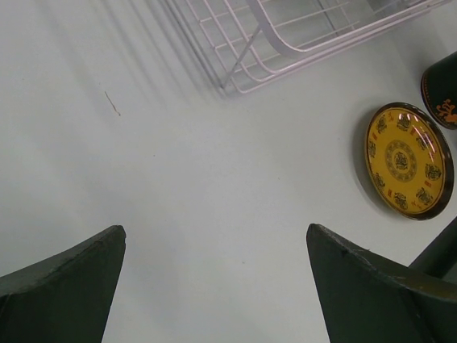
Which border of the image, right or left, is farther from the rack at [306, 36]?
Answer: left
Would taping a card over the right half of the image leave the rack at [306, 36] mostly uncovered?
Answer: no
